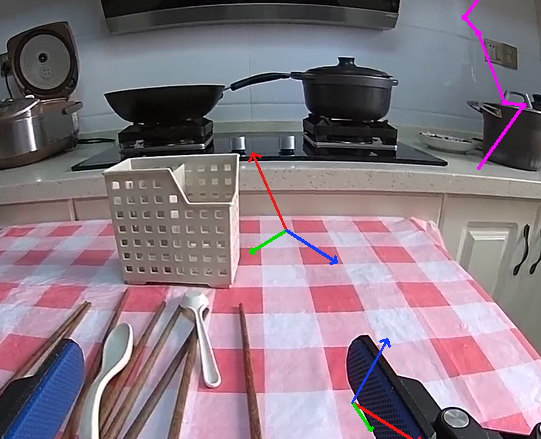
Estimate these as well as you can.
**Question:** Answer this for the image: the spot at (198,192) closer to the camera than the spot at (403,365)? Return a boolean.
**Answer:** False

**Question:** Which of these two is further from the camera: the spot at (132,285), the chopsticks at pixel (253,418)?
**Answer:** The spot at (132,285)

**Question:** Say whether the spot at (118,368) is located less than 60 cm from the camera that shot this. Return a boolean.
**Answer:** True

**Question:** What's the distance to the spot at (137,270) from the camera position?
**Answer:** 42.6 cm

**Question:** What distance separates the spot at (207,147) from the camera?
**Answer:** 85.7 cm

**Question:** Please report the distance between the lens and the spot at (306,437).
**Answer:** 23.2 cm

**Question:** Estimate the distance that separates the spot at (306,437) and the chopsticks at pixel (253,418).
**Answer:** 4.2 cm

